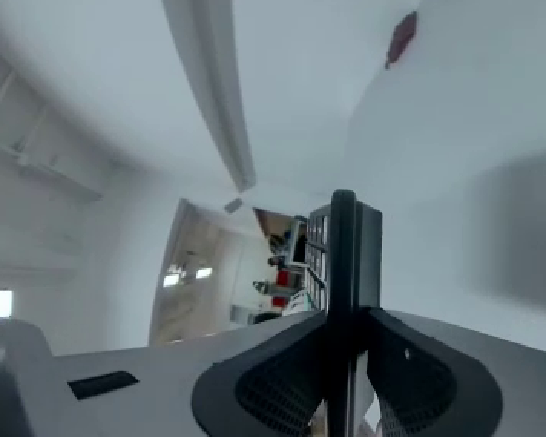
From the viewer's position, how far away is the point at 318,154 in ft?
4.710

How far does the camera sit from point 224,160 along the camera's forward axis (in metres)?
1.572

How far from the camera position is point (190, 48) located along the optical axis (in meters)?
0.721

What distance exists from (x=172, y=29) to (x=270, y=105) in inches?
22.14

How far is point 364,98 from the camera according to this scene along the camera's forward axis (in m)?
0.770

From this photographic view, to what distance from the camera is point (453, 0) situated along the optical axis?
0.758ft

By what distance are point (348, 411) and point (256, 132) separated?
1411mm

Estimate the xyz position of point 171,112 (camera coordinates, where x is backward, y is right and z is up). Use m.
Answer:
(-1.074, -0.514, 0.491)

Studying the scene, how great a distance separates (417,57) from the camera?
37.0 centimetres

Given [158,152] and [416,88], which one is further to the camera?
[158,152]

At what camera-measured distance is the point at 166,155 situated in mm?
1694

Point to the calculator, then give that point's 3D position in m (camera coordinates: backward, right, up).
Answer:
(350,247), at (-0.094, 0.032, -0.013)

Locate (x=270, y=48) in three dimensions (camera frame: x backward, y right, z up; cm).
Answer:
(-71.1, -4.1, 59.2)

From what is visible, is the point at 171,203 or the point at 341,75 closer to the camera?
the point at 341,75

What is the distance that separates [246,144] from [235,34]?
89.3cm

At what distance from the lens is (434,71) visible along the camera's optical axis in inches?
11.79

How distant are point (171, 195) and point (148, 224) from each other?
0.364 meters

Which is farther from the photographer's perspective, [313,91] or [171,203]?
[171,203]
